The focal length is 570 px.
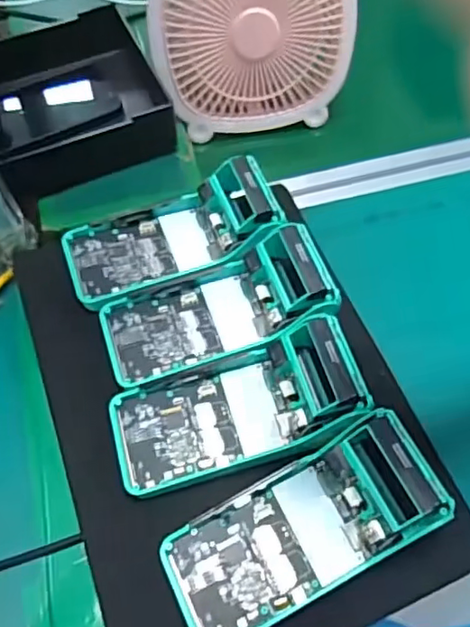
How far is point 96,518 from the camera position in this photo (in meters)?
0.388

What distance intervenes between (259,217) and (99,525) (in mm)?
247

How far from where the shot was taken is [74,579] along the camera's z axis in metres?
0.389

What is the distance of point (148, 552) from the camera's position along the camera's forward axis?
380 millimetres

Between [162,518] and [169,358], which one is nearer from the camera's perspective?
[162,518]

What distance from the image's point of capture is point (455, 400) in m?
0.482

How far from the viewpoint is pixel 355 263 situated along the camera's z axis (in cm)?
52.2

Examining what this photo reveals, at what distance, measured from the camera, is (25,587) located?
1.284 feet

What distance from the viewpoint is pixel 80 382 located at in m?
0.429

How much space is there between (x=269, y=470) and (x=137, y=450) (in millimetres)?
92

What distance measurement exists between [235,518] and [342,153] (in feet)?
1.271

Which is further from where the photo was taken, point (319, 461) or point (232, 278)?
point (232, 278)

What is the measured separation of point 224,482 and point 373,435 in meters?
0.106

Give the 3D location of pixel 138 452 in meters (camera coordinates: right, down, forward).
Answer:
(-0.067, 0.095, 0.404)

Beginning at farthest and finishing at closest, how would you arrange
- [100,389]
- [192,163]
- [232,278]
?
[192,163] → [232,278] → [100,389]

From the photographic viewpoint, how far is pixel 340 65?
0.546 m

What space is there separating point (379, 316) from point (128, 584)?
0.983 feet

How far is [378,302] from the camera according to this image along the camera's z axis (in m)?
0.519

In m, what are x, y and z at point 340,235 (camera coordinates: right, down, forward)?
(0.097, -0.072, 0.520)

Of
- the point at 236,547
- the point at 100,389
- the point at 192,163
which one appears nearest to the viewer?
the point at 236,547

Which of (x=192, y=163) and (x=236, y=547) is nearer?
(x=236, y=547)

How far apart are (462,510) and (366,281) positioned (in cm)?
20.8

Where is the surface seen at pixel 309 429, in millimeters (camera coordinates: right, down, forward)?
(52, 80, 398)
